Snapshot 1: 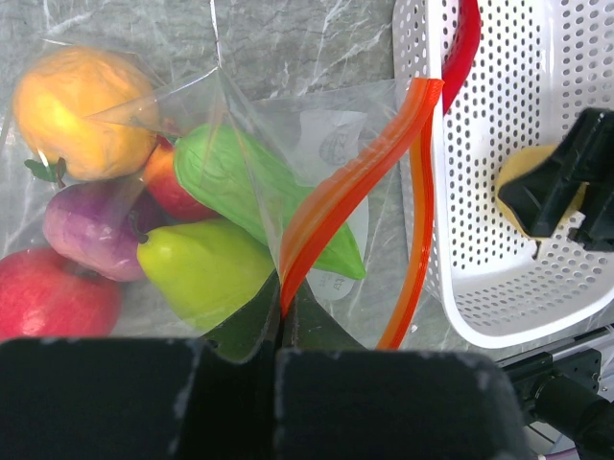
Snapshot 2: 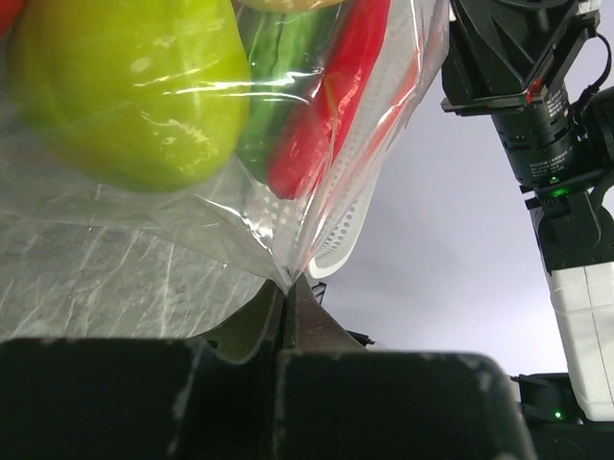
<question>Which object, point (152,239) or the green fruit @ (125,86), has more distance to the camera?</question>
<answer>point (152,239)</answer>
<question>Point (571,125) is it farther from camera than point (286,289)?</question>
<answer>Yes.</answer>
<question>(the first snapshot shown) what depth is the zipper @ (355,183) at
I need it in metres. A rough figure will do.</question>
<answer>0.12</answer>
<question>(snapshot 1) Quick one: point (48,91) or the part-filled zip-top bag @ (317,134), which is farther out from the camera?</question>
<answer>part-filled zip-top bag @ (317,134)</answer>
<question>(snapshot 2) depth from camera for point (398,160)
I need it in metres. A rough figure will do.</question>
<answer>0.79</answer>
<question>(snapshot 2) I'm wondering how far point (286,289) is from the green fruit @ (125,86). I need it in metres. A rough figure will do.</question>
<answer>0.09</answer>
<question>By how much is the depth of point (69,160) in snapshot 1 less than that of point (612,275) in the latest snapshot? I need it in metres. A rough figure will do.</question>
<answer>0.12</answer>
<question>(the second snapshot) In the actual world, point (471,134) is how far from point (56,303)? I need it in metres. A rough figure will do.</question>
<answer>0.75</answer>
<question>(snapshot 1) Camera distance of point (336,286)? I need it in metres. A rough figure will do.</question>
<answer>0.35</answer>
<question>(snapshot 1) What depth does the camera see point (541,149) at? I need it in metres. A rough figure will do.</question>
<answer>0.36</answer>
